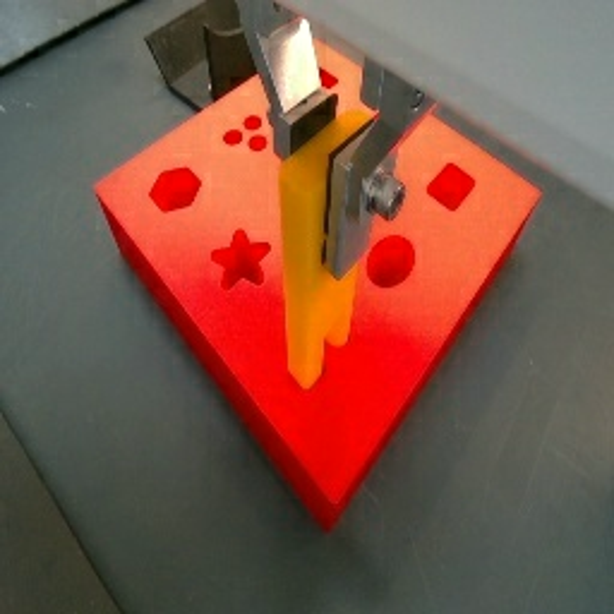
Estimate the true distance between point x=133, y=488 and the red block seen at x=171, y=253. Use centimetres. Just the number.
11.0
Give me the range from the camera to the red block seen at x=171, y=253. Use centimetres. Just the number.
24.0
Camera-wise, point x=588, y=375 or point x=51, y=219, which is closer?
point x=588, y=375
